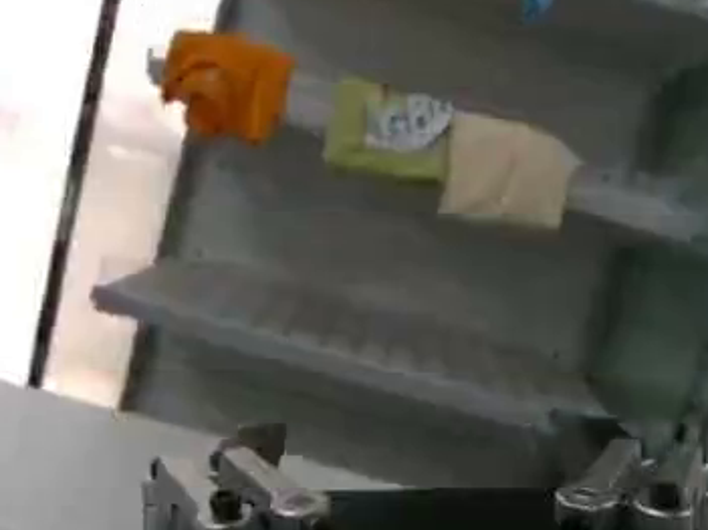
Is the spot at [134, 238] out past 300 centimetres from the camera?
No.

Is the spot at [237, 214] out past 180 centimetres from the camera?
No.

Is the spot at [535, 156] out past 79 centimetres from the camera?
Yes.

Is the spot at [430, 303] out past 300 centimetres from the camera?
No.

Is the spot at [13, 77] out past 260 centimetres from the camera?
No.

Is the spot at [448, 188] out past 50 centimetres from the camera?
Yes.

